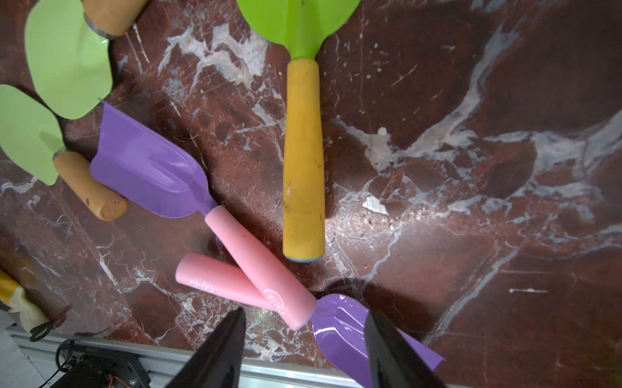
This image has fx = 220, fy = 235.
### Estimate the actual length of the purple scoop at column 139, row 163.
~3.8 in

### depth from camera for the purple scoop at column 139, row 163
~6.6 in

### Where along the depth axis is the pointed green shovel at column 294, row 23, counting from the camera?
~4.5 in

